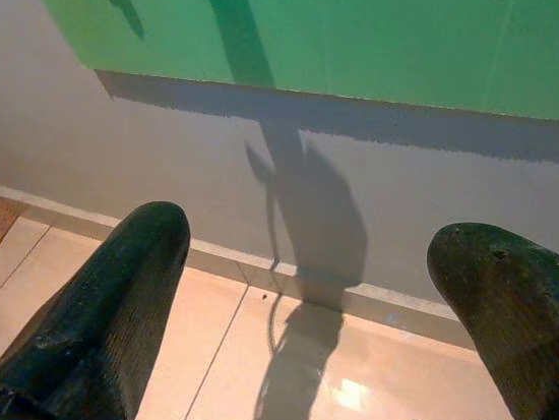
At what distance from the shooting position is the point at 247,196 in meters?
0.564

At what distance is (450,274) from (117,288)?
69 millimetres

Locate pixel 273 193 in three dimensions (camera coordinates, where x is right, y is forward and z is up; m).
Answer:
(-0.008, 0.533, 0.021)

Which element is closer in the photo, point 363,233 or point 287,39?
point 287,39

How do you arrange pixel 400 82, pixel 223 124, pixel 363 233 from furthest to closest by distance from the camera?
pixel 363 233, pixel 223 124, pixel 400 82

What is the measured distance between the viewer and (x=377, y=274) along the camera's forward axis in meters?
0.612

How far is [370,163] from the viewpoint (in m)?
0.414

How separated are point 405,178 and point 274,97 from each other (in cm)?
15.3

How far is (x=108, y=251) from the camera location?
74 millimetres

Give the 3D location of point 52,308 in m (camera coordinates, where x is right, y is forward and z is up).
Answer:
(-0.034, 0.062, -0.015)

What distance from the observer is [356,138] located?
0.394 metres

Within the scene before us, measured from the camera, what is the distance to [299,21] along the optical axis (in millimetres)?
307

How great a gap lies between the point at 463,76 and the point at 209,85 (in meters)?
0.237

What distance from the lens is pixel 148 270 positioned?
76 millimetres

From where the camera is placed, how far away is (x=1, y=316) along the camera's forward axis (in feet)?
2.848

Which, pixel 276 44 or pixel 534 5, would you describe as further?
pixel 276 44

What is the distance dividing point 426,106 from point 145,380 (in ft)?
0.985

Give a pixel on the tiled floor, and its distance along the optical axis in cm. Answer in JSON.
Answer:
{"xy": [264, 368], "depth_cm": 70.8}
